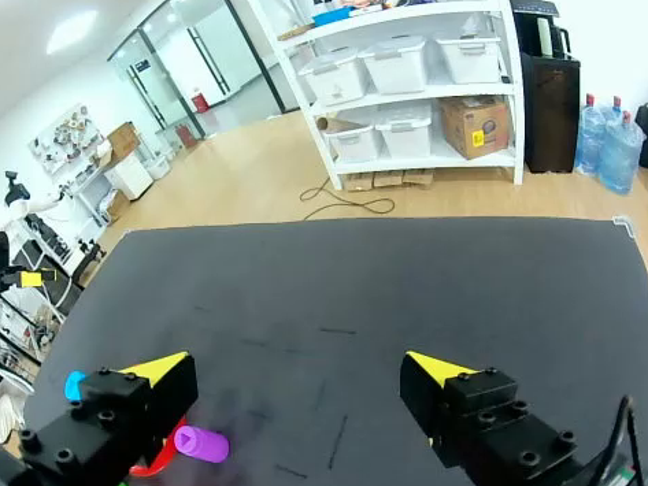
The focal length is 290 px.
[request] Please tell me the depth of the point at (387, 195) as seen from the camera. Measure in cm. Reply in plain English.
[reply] It's 160.6 cm away.
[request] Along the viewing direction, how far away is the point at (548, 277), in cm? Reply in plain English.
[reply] Somewhere near 25.8 cm.
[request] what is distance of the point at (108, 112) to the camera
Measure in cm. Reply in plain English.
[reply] About 334.6 cm.
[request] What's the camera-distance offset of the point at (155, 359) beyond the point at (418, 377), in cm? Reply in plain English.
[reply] Around 27.2 cm deeper.
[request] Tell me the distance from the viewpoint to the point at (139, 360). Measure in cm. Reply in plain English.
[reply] Roughly 37.2 cm from the viewpoint.
